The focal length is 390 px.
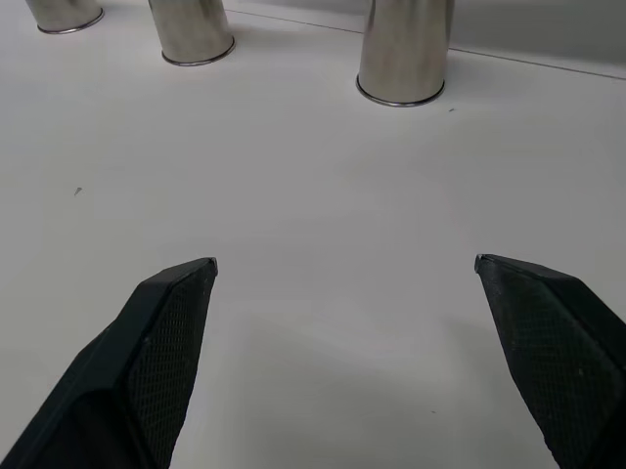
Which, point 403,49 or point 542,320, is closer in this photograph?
point 542,320

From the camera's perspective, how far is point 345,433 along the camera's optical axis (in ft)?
0.35

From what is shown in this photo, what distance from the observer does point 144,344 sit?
0.06m

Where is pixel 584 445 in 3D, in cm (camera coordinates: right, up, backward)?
(4.6, -3.5, -6.3)

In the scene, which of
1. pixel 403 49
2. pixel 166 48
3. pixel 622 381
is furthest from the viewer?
pixel 166 48

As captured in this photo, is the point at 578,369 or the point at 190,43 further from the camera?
the point at 190,43

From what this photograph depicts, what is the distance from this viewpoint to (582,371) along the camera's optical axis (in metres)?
0.06

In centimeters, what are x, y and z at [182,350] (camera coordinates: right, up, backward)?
(-2.5, -2.3, -7.7)

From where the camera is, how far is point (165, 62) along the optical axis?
0.979ft

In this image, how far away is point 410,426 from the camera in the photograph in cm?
10.5

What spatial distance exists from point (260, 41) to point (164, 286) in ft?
0.94

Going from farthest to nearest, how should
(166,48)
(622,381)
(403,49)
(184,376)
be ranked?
1. (166,48)
2. (403,49)
3. (184,376)
4. (622,381)

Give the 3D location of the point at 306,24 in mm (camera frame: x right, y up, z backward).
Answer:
(-1, 175, -319)

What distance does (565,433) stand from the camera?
6.7 cm

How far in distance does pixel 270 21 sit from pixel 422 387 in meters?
0.32

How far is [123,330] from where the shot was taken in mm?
65

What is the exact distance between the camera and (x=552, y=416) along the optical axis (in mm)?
71

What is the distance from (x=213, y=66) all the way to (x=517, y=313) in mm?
276

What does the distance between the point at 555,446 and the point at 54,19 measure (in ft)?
1.44

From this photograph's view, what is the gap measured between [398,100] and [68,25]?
30.3 centimetres

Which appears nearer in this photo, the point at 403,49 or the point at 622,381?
the point at 622,381

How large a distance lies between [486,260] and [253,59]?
0.25m

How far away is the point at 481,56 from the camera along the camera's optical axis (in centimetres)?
27.6
